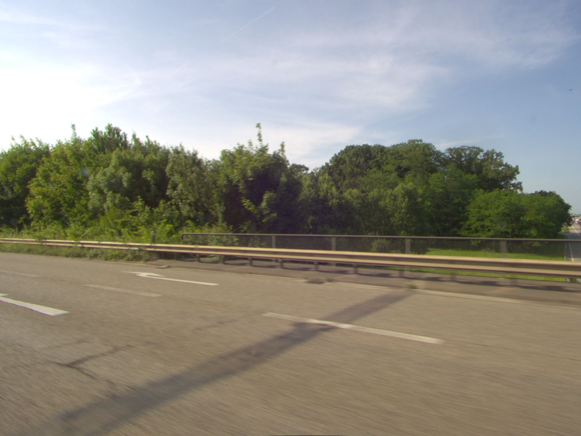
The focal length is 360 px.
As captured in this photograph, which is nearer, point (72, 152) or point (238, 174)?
point (238, 174)

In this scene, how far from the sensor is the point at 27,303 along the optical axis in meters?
7.20

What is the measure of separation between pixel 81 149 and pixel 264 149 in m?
15.1

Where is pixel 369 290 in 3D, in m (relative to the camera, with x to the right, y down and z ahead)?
(1.90, 1.67, 8.43)

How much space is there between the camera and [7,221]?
34484 millimetres

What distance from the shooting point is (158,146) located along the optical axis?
78.5ft

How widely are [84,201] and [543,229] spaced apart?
83.6 meters

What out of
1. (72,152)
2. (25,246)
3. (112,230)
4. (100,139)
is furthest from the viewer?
(100,139)

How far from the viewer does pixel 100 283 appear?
31.5 ft

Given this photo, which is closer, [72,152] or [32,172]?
[72,152]

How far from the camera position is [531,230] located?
252ft

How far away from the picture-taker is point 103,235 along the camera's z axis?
19.2 meters

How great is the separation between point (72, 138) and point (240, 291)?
87.5 feet

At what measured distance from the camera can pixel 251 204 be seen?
1926 cm

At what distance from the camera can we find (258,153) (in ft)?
63.2

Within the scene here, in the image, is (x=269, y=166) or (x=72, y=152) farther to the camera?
(x=72, y=152)

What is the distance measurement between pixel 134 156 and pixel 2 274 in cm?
1395

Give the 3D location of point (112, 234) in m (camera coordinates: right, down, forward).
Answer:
(-7.90, 0.72, 16.18)

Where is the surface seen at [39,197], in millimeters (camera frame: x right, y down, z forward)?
(-17978, -1366, 26478)

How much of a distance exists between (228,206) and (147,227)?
4.19 metres

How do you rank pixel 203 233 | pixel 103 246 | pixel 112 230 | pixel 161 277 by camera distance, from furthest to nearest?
1. pixel 112 230
2. pixel 103 246
3. pixel 203 233
4. pixel 161 277

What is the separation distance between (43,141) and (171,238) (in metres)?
21.8

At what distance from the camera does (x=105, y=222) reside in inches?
756
